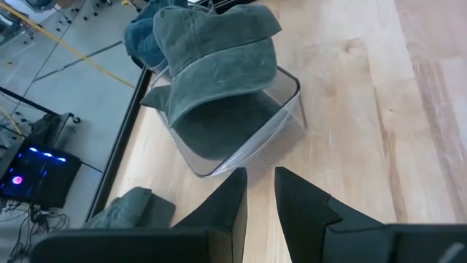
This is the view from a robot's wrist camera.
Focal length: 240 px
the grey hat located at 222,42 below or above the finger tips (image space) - Above.
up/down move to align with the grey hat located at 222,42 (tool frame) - Up 0.061m.
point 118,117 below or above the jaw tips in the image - Above.
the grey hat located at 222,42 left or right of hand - Left.
